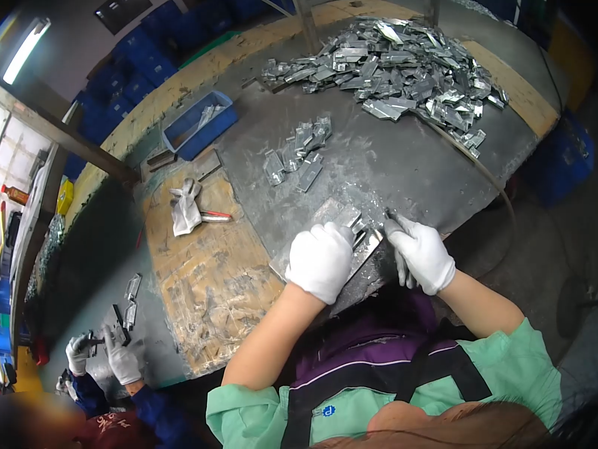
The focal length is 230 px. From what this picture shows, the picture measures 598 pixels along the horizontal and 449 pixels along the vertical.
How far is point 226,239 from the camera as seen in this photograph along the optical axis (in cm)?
45.6

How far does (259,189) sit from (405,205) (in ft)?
0.97

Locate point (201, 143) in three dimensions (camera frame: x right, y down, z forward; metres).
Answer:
(-0.252, -0.215, 0.538)

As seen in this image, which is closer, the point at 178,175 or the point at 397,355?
the point at 397,355

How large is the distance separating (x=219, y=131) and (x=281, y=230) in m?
0.34

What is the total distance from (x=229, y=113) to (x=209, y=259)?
0.38 meters

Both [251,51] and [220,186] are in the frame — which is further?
[251,51]

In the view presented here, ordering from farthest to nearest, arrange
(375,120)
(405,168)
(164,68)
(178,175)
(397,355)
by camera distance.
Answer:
(164,68)
(178,175)
(375,120)
(405,168)
(397,355)

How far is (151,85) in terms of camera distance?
5.864ft

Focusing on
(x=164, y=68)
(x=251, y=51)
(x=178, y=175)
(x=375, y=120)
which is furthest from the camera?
(x=164, y=68)

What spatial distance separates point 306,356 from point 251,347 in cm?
25.0

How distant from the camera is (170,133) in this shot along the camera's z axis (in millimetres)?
547

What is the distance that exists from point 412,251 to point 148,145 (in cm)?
83.9

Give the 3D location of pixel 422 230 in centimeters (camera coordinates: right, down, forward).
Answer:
(16.1, 0.6, 27.1)

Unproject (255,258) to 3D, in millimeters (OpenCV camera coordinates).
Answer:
(-83, 64, 428)

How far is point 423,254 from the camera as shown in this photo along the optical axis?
253mm

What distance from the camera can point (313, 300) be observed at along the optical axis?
27.1 centimetres

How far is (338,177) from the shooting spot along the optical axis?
44.4 centimetres

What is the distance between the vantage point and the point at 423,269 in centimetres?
25.0

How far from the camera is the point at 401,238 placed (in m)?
0.28

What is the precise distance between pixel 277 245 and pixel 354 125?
312 millimetres

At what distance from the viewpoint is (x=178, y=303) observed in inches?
17.13

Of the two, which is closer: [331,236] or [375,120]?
[331,236]
